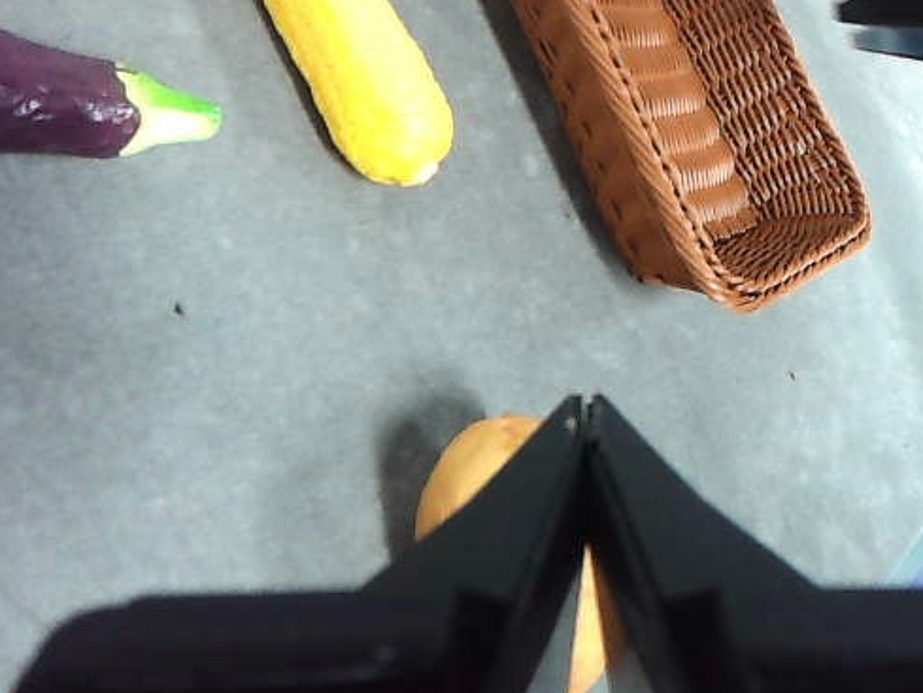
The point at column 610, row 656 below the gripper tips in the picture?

Yes.

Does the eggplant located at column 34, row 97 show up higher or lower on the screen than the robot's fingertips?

The eggplant located at column 34, row 97 is higher in the image.

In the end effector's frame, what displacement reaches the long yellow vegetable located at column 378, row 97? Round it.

Travel 3in left, 1in up and 8in forward.

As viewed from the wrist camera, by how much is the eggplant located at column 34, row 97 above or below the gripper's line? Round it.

Move 1in up.

